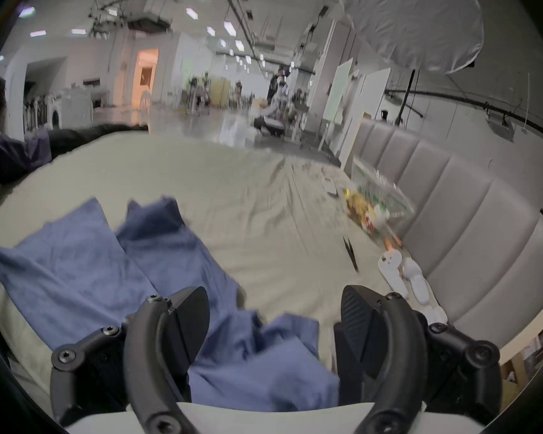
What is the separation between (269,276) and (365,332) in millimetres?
270

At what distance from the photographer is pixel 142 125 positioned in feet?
3.595

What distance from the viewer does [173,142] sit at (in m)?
0.807

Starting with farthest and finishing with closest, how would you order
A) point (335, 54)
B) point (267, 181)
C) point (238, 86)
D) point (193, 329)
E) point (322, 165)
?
point (238, 86) → point (335, 54) → point (322, 165) → point (267, 181) → point (193, 329)

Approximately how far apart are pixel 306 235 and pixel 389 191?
0.796 ft

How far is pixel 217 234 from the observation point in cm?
38.5

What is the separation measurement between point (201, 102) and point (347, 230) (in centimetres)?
652.8

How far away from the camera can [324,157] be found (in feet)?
11.037

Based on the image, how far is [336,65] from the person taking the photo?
4015mm

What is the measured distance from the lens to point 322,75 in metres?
4.191

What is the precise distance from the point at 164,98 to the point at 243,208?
726.1 cm

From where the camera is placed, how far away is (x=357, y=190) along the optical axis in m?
0.509

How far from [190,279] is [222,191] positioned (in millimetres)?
306

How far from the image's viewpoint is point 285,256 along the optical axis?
38.3 centimetres

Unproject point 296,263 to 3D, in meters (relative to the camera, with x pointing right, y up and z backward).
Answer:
(0.052, -0.097, -0.373)

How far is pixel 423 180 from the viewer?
0.439 m

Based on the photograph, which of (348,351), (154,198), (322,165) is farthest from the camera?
(322,165)

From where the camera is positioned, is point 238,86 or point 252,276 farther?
point 238,86

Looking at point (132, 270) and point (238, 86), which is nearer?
point (132, 270)

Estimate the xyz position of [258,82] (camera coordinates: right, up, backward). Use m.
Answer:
(-0.532, 4.965, -5.534)

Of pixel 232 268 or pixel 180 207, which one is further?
pixel 180 207

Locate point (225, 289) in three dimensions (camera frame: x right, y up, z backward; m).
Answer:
(-0.078, -0.122, -0.285)

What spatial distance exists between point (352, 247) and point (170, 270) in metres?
0.428
